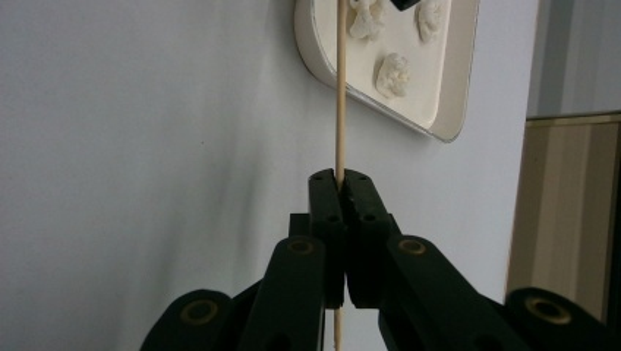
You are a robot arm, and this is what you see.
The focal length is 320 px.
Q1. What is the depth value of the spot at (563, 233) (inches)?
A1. About 41.2 inches.

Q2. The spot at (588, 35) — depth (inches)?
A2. 40.3 inches from the camera.

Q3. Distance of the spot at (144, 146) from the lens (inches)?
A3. Somewhere near 3.8 inches.

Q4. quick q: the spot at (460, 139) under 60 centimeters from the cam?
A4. Yes.

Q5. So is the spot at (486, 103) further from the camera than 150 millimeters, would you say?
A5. Yes.

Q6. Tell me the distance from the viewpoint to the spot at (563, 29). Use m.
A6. 1.070 meters from the camera.

